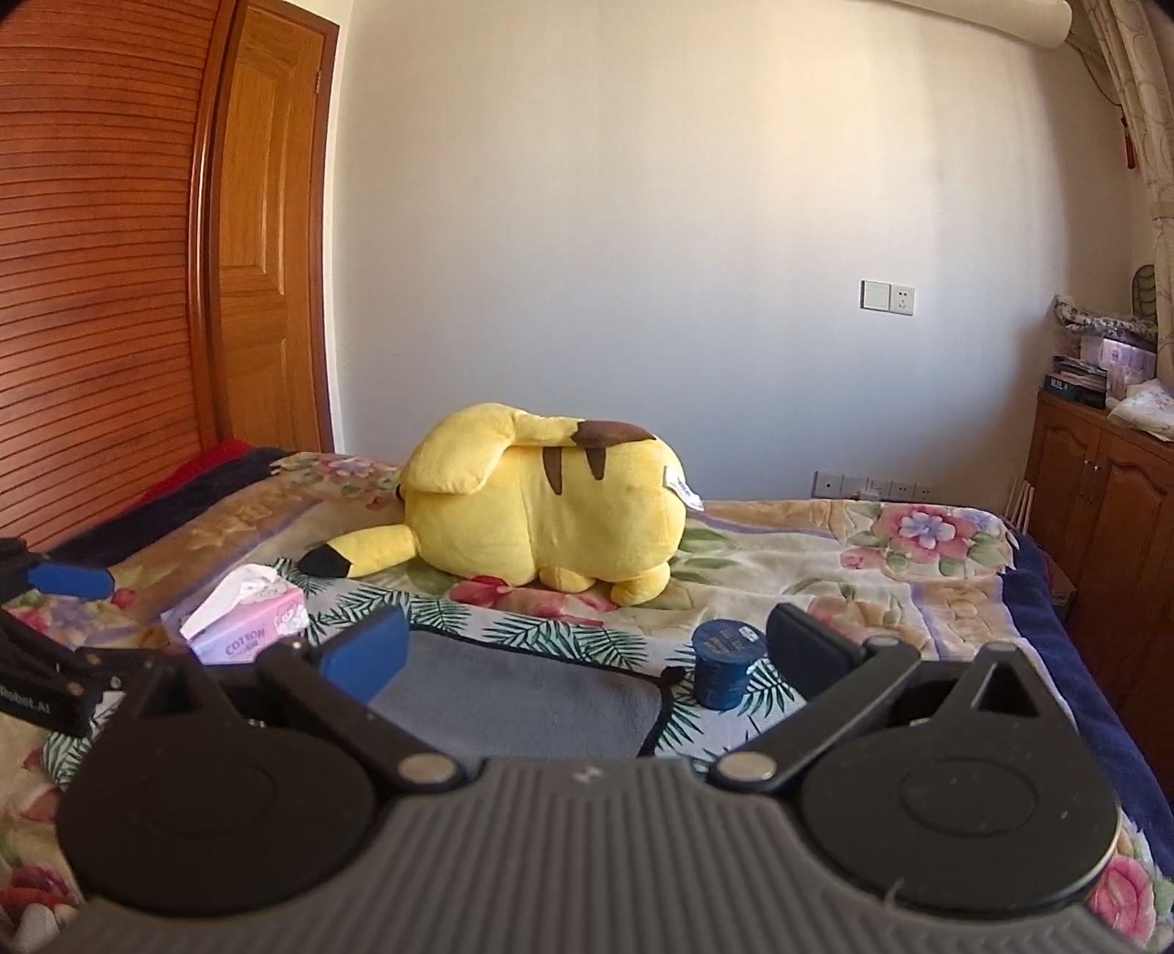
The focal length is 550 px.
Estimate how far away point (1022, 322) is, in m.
1.21
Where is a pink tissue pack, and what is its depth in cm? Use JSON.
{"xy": [230, 621], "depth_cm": 44.3}
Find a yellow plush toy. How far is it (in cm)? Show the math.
Position in the image: (511, 494)
Endpoints: (491, 575), (507, 406)
Span in pixels = √((507 − 491)² + (575 − 406)²) = 170 px
Actual span ≈ 21.8 cm
Depth = focal length × actual span / span in pixels = 550 × 21.8 / 170 = 70.5 cm
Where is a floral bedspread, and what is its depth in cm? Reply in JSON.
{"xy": [910, 571], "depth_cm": 69.8}
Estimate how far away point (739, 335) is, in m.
1.50
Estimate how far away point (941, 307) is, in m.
1.29
